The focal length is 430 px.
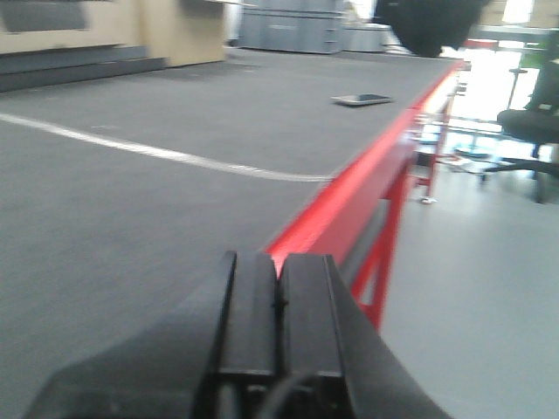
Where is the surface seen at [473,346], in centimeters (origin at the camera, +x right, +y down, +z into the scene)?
(67.8, 52.5, 143.2)

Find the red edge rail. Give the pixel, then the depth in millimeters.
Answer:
[349, 214], 550 millimeters

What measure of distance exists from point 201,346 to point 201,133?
696mm

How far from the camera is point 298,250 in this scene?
397 millimetres

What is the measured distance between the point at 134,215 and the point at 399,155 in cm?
58.3

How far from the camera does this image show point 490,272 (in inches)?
72.89

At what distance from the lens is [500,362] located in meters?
1.368

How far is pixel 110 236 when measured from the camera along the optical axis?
1.330 feet

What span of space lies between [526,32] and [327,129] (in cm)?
238.1

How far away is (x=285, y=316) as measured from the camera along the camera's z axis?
91 mm

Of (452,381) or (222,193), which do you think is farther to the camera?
(452,381)

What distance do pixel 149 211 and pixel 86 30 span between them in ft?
3.348

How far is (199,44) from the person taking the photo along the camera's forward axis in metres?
1.575

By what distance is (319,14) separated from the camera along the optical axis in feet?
7.170

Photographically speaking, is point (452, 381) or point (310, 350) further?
point (452, 381)

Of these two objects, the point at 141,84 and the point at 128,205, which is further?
the point at 141,84

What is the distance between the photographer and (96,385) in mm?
60

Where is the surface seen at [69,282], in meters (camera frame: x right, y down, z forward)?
(-0.157, 0.073, 0.337)
